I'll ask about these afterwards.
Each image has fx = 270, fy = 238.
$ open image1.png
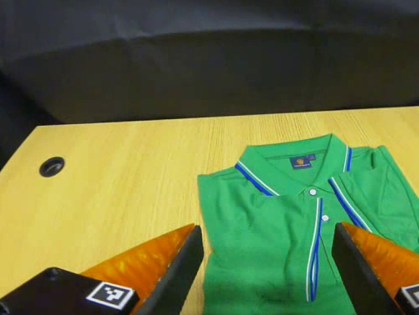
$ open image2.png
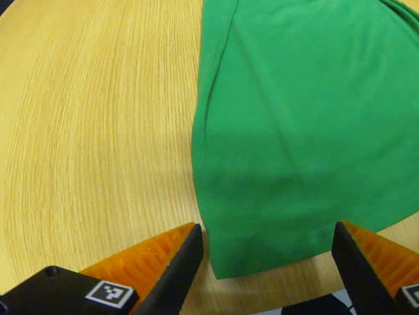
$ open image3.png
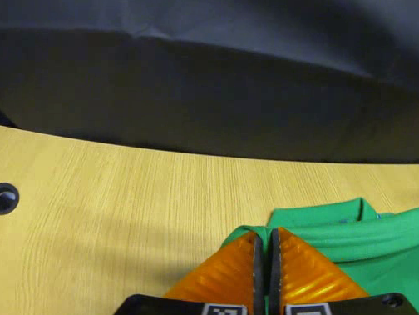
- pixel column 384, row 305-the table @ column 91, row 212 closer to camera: Pixel column 384, row 305
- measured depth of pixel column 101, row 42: 248 mm
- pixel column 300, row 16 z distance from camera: 227 mm
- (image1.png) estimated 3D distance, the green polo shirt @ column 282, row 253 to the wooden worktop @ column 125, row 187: 226 mm
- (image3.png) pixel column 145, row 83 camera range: 288 mm
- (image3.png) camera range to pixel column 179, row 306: 76 mm
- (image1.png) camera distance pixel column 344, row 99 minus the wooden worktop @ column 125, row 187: 79 mm
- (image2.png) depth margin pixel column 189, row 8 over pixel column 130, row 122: 63 mm
